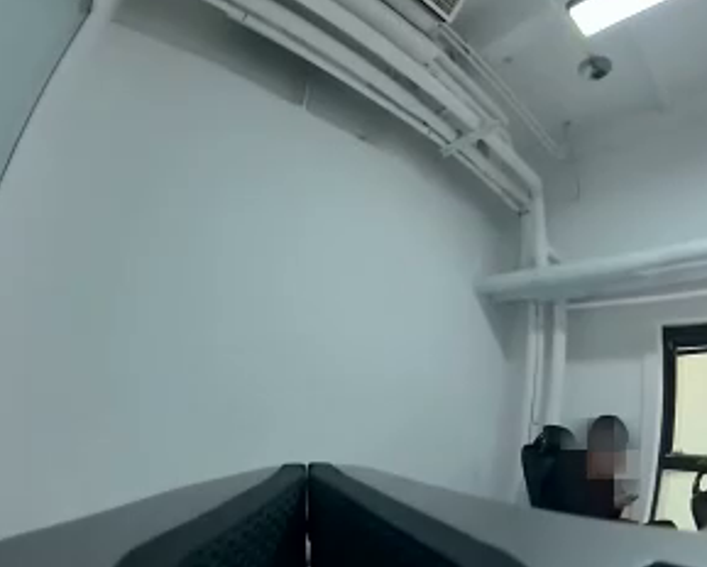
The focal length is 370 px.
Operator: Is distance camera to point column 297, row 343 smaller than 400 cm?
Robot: yes
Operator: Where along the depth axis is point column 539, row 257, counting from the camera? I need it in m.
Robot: 2.294 m
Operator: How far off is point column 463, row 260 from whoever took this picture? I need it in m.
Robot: 2.519 m
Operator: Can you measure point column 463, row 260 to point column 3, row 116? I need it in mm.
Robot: 2498 mm
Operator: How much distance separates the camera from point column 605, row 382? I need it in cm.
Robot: 218.2 cm
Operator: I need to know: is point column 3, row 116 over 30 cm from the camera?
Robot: yes
